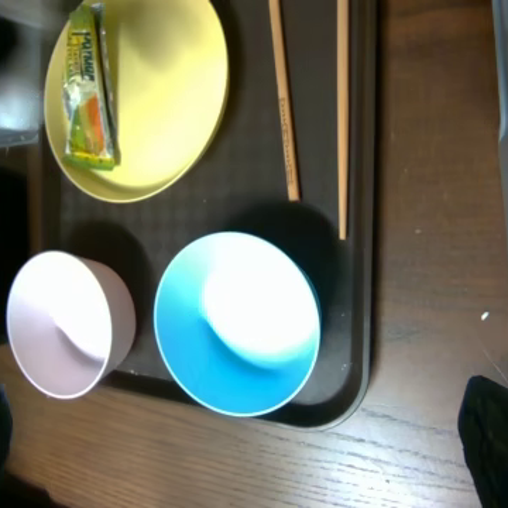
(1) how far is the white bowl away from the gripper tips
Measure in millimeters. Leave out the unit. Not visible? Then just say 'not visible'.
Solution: 347
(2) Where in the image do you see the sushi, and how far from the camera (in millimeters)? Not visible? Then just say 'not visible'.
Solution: not visible
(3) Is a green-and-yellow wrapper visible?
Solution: Yep
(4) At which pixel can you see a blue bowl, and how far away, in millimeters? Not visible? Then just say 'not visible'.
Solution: (237, 325), 341mm
